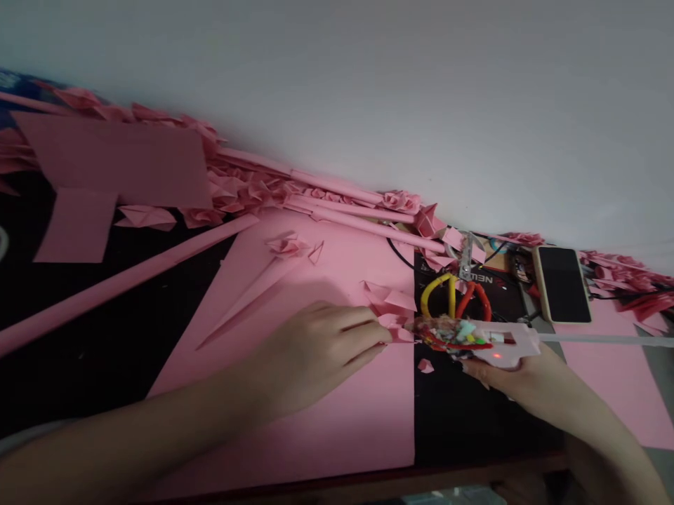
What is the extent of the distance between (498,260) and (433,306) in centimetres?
19.6

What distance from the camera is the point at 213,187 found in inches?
9.13

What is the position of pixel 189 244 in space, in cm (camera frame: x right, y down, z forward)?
(-13.2, -0.9, 23.1)

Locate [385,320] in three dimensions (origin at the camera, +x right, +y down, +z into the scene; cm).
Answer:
(5.3, 9.7, 23.0)

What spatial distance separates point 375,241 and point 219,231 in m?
0.181

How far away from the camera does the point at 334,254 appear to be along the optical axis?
279mm

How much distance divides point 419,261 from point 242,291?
0.736 ft

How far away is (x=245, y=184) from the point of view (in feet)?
0.808

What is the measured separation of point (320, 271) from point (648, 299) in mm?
681

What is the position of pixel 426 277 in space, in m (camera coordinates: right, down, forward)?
(0.124, 0.047, 0.289)

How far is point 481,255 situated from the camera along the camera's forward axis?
0.327 m

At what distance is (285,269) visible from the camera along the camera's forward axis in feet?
0.818

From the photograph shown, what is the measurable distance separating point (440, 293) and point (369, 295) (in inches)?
4.43

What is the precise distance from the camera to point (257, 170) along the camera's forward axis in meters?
0.253

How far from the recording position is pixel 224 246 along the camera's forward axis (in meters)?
0.253

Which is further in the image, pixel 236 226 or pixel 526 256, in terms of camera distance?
pixel 526 256

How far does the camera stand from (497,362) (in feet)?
0.565

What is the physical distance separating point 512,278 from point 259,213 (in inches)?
16.07

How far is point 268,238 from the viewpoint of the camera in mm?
269
